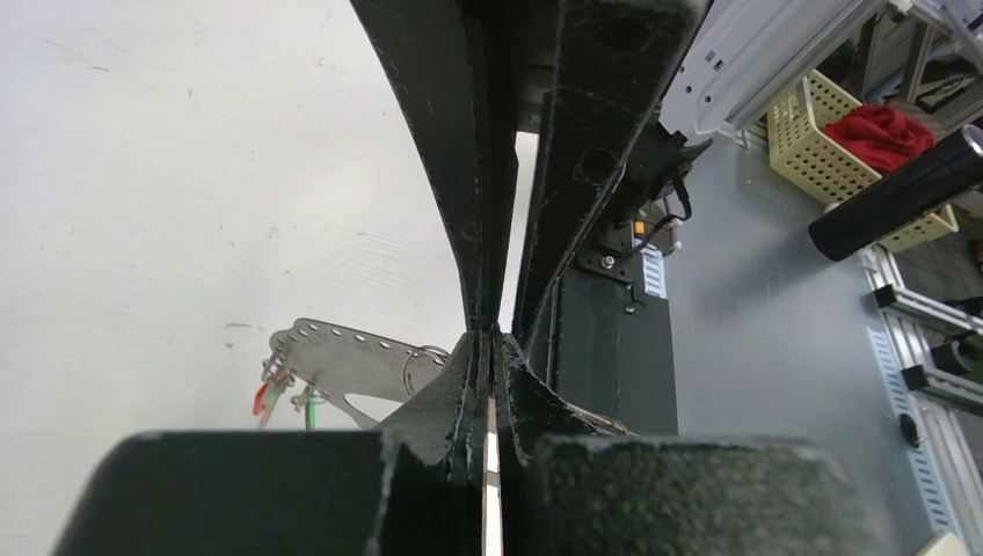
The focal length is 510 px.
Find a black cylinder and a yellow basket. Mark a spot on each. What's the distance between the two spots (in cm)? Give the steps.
Black cylinder: at (940, 174), depth ≈ 59.4 cm
Yellow basket: at (814, 162), depth ≈ 74.4 cm
Gap across the image ≈ 7.5 cm
Depth gap = 74.4 - 59.4 = 15.0 cm
Total distance = √(gap across the image² + depth gap²) = √(7.5² + 15.0²) = 16.8 cm
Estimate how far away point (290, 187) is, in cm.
43.4
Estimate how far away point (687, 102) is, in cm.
47.8
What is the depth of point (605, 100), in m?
0.098
